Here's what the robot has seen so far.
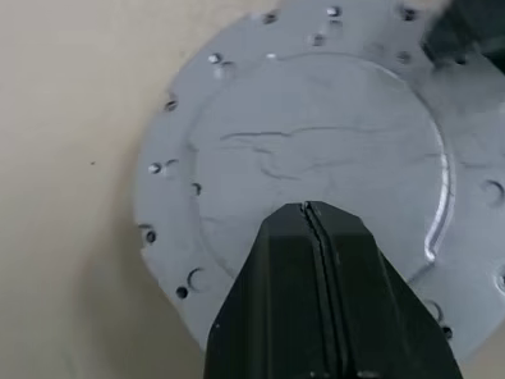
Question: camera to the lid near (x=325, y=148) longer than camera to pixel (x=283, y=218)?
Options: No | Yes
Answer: Yes

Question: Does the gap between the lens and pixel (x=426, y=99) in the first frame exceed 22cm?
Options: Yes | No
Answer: No

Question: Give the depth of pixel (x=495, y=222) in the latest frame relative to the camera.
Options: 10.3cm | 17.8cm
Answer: 10.3cm

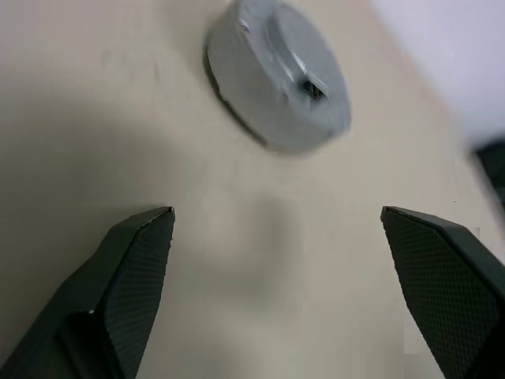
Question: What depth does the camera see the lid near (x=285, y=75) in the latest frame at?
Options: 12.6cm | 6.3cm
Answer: 12.6cm

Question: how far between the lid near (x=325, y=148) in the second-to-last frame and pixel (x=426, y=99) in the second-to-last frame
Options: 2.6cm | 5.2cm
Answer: 2.6cm

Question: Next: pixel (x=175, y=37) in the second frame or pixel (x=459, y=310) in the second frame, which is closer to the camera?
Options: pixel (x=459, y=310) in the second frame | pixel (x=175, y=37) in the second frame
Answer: pixel (x=459, y=310) in the second frame

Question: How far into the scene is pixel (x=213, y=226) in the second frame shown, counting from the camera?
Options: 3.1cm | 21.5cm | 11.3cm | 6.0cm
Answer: 11.3cm

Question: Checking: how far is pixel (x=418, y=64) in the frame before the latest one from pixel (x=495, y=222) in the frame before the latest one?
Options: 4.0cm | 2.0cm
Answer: 4.0cm

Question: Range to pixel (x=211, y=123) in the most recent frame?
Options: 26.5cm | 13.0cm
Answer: 13.0cm

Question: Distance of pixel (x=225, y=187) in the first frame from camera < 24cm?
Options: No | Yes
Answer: Yes

